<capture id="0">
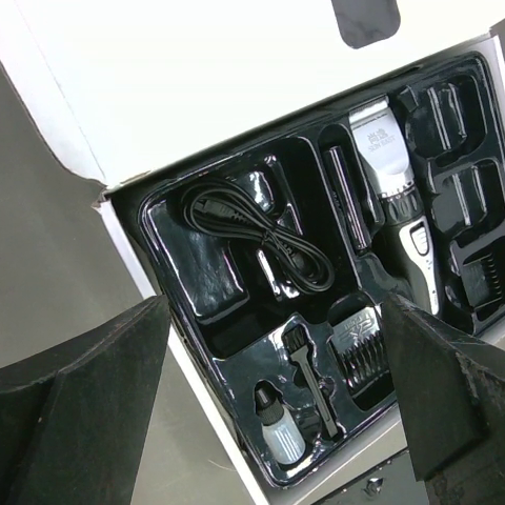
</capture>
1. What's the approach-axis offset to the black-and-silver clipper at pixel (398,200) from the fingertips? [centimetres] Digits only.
11.4
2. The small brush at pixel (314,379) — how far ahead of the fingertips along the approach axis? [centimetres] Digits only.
2.1
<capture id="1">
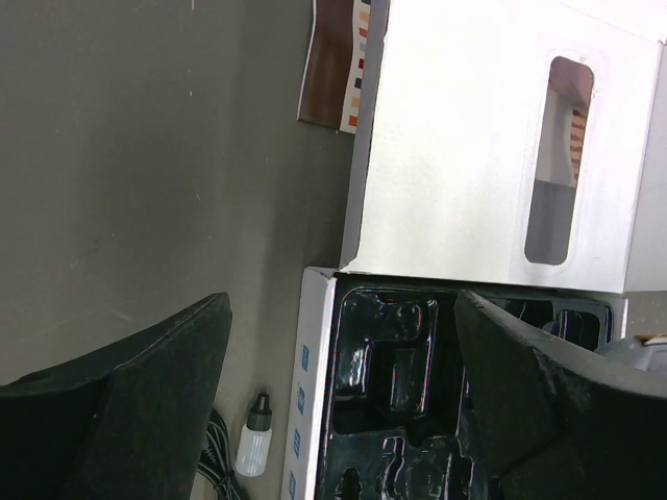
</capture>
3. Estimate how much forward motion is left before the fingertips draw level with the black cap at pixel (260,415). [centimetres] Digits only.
1.1
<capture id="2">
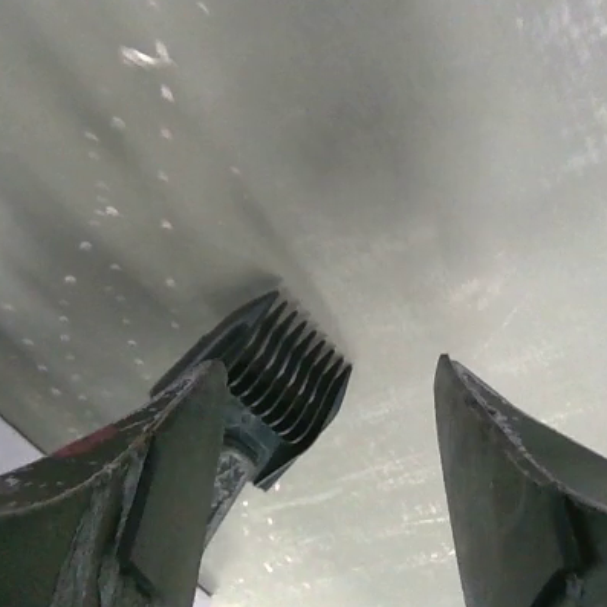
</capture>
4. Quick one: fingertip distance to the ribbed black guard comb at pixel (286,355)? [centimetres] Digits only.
3.7
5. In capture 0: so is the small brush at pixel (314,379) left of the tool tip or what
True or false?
False.
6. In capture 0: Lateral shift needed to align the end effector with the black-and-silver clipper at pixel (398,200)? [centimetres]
right: 7.9
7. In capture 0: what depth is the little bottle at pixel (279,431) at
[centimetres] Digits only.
24.0
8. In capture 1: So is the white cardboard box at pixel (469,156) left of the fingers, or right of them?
right
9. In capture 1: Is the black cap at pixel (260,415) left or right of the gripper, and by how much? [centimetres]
left: 5.5
